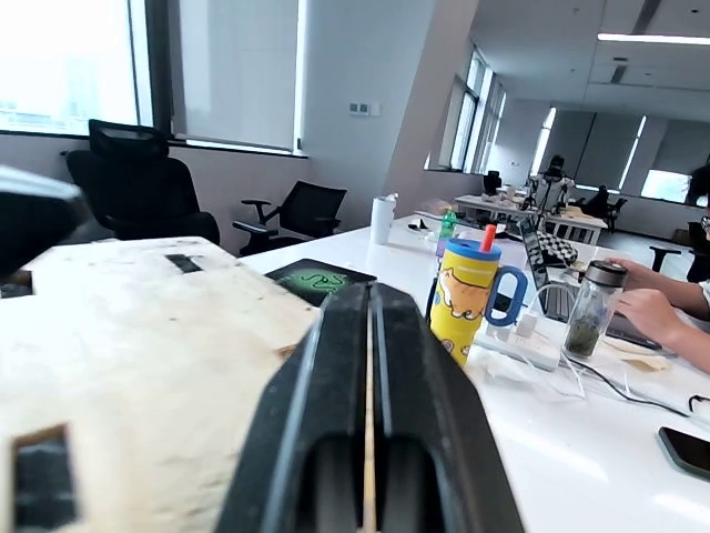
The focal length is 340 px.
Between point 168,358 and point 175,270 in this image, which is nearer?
point 168,358

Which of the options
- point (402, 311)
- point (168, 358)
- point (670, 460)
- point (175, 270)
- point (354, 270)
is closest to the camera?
point (402, 311)

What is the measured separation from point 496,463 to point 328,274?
2.702ft

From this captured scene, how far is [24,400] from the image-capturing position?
0.369 ft

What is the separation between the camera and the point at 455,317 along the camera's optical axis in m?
0.511

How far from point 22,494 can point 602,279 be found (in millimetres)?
729

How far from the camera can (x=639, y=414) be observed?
1.650ft

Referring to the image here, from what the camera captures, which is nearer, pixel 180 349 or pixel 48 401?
pixel 48 401

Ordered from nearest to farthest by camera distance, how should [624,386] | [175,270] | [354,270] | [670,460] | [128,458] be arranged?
[128,458]
[175,270]
[670,460]
[624,386]
[354,270]

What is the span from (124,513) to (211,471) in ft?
0.072

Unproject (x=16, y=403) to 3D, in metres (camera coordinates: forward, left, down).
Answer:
(0.111, 0.115, 0.041)

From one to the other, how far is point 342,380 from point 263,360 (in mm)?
101

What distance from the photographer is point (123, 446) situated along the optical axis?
10.4 cm

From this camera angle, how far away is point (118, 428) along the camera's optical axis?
4.28 inches

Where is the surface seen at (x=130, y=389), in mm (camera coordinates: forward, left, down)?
(124, 85, 39)

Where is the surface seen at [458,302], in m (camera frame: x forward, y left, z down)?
(0.503, -0.146, 0.030)

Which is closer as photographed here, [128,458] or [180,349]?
[128,458]

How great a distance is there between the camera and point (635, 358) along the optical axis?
2.203 ft

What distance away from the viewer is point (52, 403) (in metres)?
0.113

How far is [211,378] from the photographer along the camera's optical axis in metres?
0.135

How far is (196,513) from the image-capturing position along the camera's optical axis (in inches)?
3.54

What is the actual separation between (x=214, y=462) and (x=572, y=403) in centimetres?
56.3

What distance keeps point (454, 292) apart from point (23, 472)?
1.557 ft
